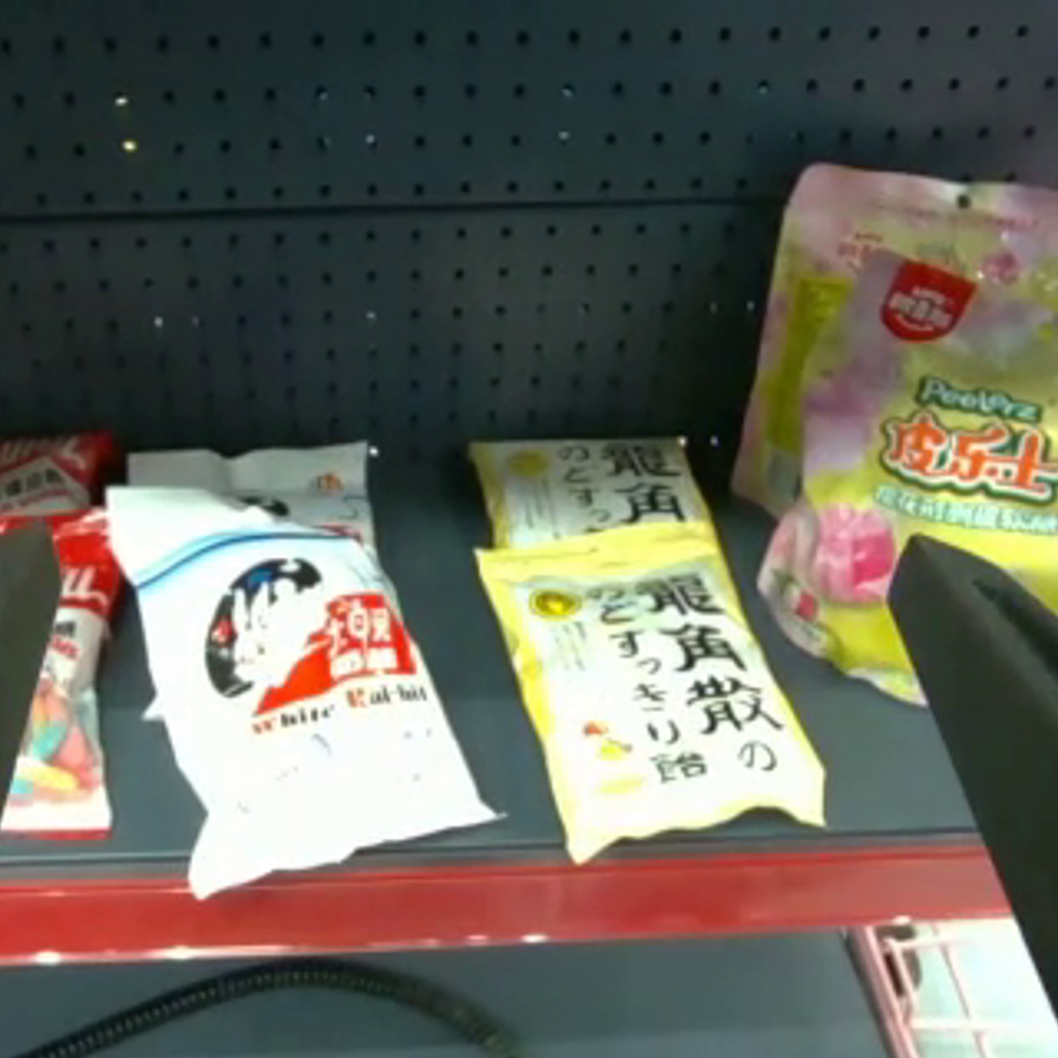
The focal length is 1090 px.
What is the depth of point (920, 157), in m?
0.541
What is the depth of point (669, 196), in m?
0.548
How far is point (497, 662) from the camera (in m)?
0.531
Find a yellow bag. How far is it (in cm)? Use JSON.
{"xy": [679, 748], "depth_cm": 47.8}
